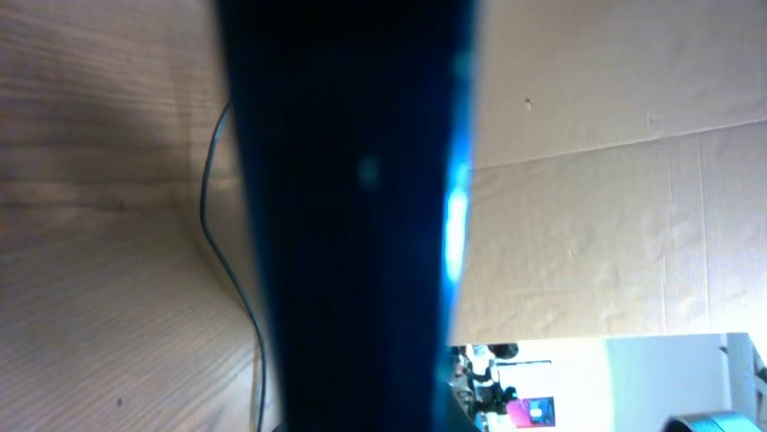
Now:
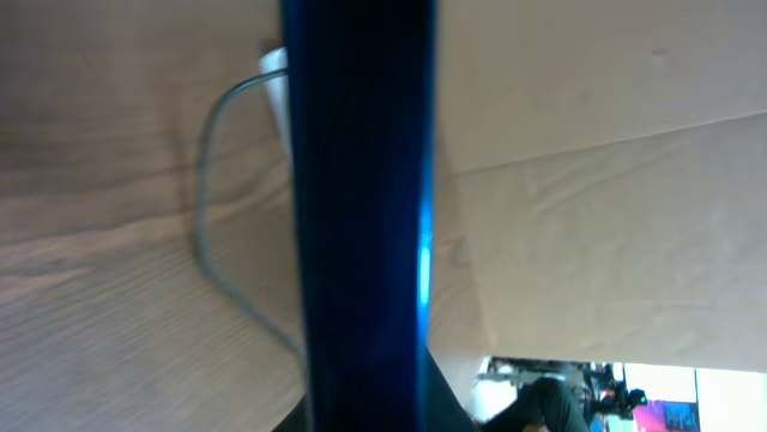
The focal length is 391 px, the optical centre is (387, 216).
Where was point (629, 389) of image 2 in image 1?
[504, 388]
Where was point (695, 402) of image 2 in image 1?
[552, 396]
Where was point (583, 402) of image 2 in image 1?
[467, 403]
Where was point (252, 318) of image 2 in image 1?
[240, 278]
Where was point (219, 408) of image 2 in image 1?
[221, 348]
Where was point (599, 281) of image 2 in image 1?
[487, 276]
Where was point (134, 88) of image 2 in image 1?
[166, 76]
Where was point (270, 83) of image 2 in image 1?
hidden
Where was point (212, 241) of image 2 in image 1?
[215, 210]
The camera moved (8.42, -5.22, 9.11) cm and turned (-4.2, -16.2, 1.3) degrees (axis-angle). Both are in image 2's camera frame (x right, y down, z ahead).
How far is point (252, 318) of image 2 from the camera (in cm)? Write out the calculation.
Match in image 1: (240, 278)
Lens distortion: small
Without the rotation = (240, 278) rotated by (4.2, 16.2, -1.3) degrees = (359, 248)
Disparity in x = 359 - 252 = 107 px
Pixels from centre = 359 - 387 = -28 px
Depth = (focal length × move right - pixels from centre × move ahead) / disparity = (391 × 8.42 - (-28) × 9.11) / 107 = (3292.22 - (-255.08)) / 107 = 3547.3 / 107 = 33.2 cm
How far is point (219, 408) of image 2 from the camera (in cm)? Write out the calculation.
Match in image 1: (221, 348)
Lens distortion: small
Without the rotation = (221, 348) rotated by (4.2, 16.2, -1.3) degrees = (345, 311)
Disparity in x = 345 - 219 = 126 px
Pixels from centre = 345 - 387 = -42 px
Depth = (focal length × move right - pixels from centre × move ahead) / disparity = (391 × 8.42 - (-42) × 9.11) / 126 = (3292.22 - (-382.62)) / 126 = 3674.84 / 126 = 29.2 cm
